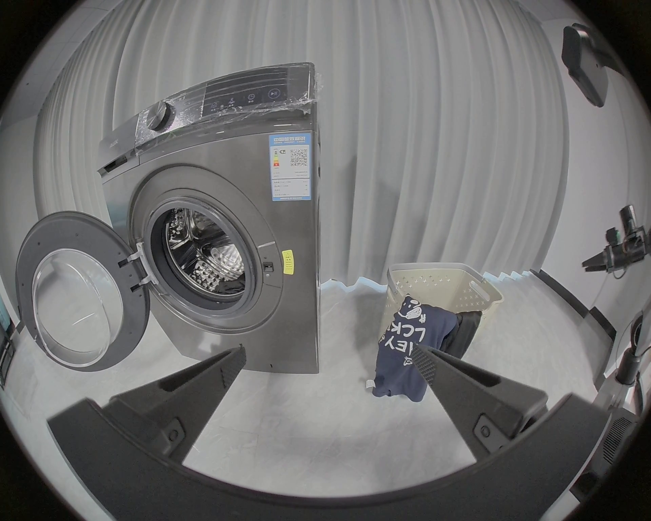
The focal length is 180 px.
i need the depth for the surface at column 277, row 202
29.1 cm
Check which of the surface at column 414, row 196 and the surface at column 227, row 259 is farther from the camera.
the surface at column 414, row 196
Which object, the surface at column 304, row 178 or the surface at column 440, row 210, has more distance to the camera?
the surface at column 440, row 210
Of the two, the surface at column 271, row 263 and the surface at column 337, row 107, which is closest to the camera?
the surface at column 271, row 263
Report the point-to-point distance between the surface at column 271, row 263 and the surface at column 227, row 259.
44.6 cm
